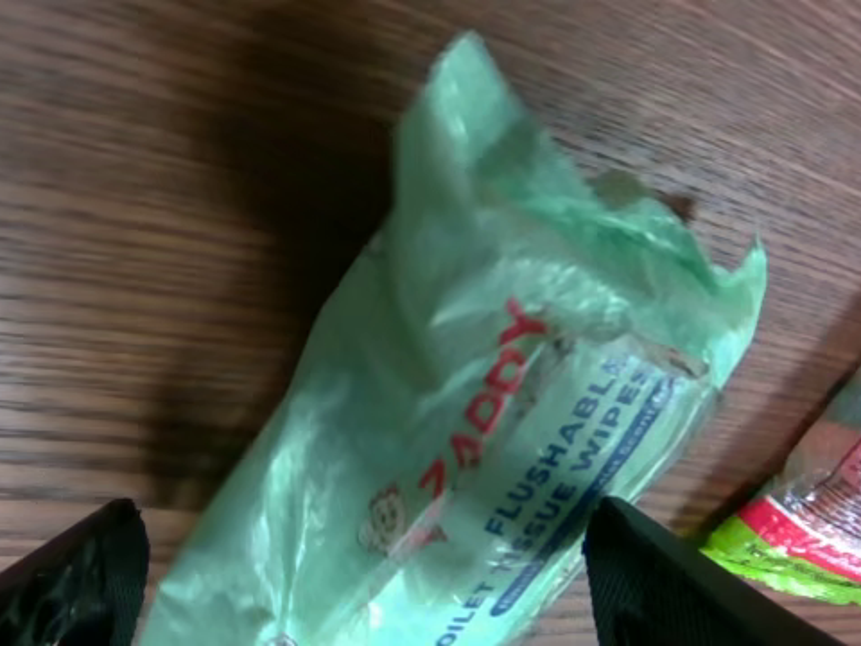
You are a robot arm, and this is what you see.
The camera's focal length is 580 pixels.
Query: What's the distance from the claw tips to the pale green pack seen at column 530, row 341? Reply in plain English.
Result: Distance from the claw tips to the pale green pack seen at column 530, row 341 is estimated at 4.1 cm.
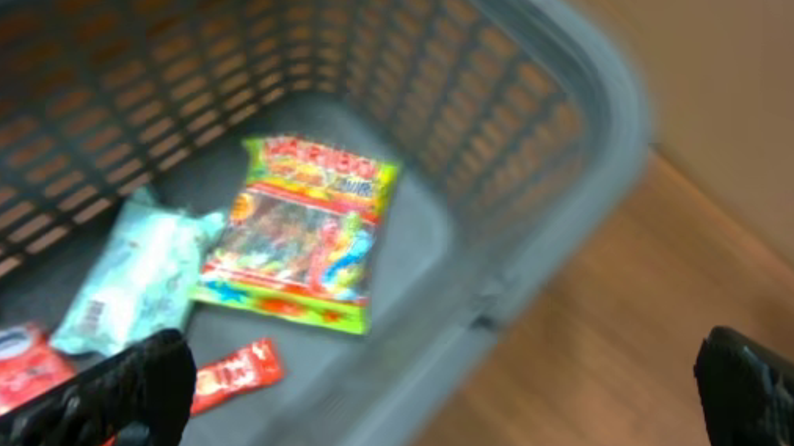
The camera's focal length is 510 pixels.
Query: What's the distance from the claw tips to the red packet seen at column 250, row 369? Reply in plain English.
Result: Distance from the claw tips to the red packet seen at column 250, row 369 is estimated at 36.0 cm.
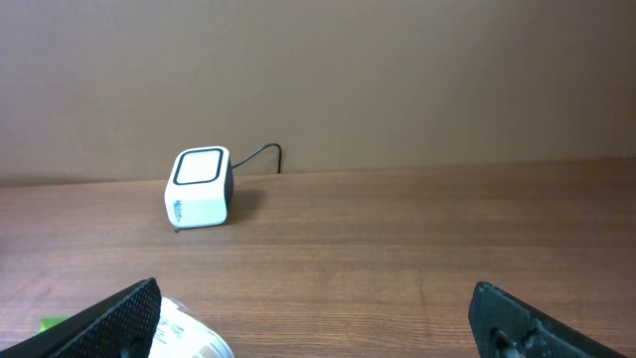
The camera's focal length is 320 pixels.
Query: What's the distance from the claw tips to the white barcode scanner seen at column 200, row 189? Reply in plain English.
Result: Distance from the claw tips to the white barcode scanner seen at column 200, row 189 is estimated at 41.4 cm.
